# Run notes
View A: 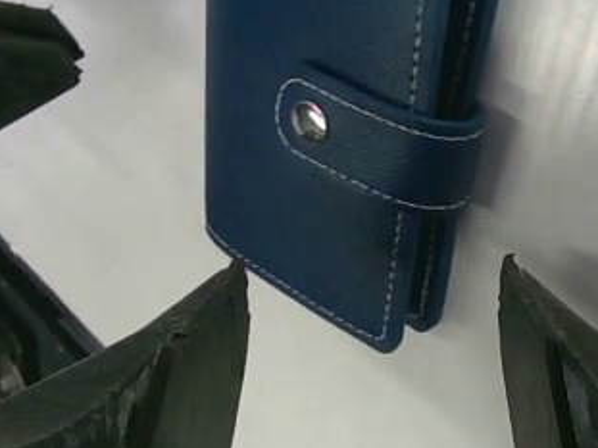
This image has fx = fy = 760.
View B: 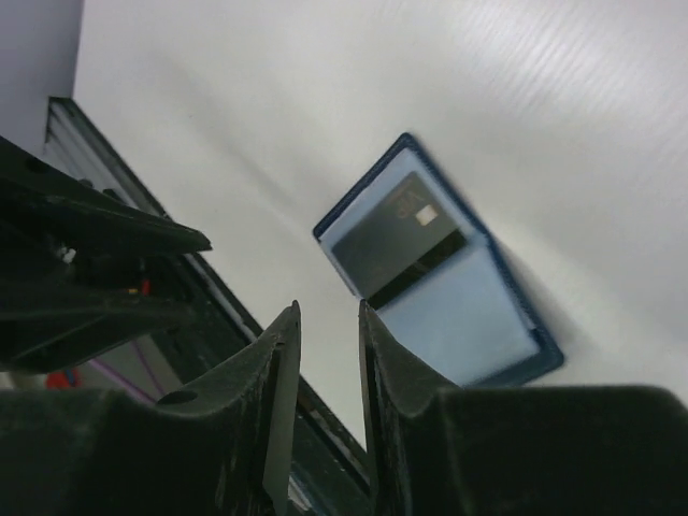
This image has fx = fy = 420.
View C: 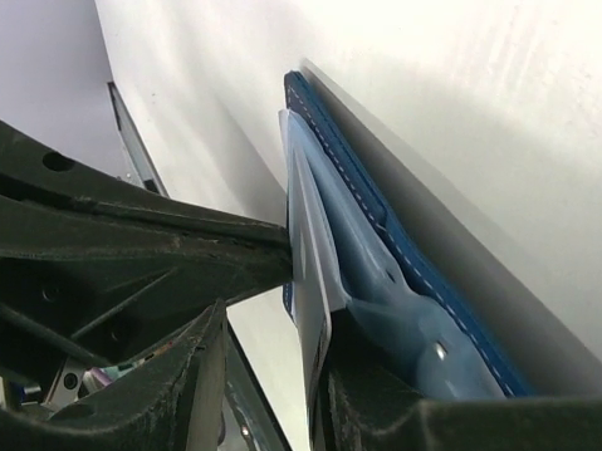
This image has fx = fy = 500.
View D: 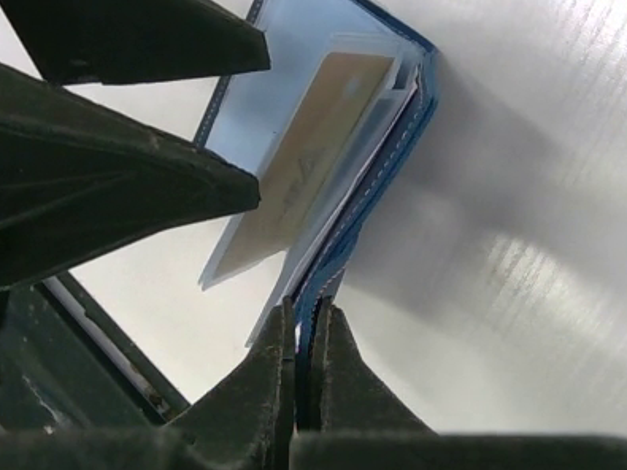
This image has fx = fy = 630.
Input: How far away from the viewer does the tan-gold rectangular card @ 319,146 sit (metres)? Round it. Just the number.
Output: 0.21
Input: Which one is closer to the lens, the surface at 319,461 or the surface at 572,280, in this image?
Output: surface at 319,461
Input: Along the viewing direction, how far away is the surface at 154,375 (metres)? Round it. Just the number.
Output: 0.34
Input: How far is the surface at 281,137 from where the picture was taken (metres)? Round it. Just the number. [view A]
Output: 0.17
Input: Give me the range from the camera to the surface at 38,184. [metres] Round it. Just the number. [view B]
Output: 0.18
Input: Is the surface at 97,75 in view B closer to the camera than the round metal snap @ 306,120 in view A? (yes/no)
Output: no
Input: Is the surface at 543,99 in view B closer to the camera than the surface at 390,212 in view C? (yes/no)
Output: no
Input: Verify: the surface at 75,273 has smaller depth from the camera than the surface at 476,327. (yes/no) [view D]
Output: no
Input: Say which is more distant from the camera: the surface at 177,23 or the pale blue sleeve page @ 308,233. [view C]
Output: surface at 177,23
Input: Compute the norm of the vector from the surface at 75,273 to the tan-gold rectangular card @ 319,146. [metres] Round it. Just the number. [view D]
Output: 0.23
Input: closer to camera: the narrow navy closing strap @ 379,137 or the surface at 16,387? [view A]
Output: narrow navy closing strap @ 379,137
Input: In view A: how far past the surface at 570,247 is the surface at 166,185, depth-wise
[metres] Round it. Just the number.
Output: 0.11
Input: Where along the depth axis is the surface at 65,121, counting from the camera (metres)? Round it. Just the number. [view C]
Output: 0.66
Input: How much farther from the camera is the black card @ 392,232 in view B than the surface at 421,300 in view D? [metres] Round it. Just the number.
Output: 0.04
